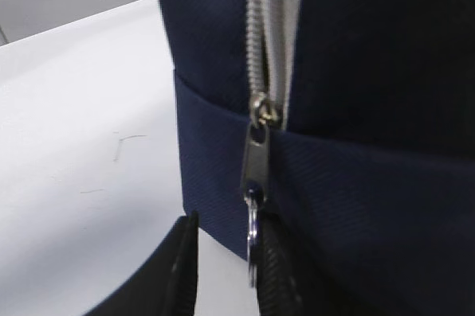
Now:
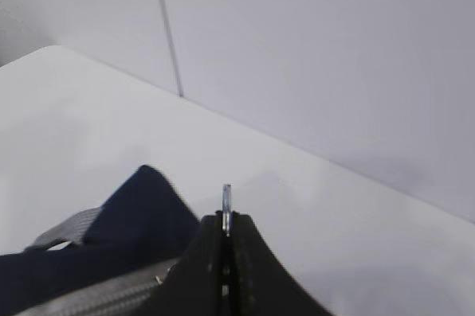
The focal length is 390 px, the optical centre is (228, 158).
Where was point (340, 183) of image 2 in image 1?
out of view
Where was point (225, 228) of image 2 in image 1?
on the gripper
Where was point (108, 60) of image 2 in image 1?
out of view
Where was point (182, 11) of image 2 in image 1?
out of view
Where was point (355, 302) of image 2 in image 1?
out of view
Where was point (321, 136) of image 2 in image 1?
out of view
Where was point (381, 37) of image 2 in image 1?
out of view
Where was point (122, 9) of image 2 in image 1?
out of view
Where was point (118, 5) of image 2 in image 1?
out of view
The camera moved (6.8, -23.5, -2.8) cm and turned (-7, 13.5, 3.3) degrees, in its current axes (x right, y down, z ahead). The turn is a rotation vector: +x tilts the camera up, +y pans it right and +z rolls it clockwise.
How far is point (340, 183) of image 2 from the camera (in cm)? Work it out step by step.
Same point in image 1: out of view, so can't triangulate
Estimated depth: about 44.4 cm
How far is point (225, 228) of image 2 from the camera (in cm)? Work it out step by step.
Same point in image 1: it moves with the camera, so can't triangulate
Estimated depth: about 10.5 cm
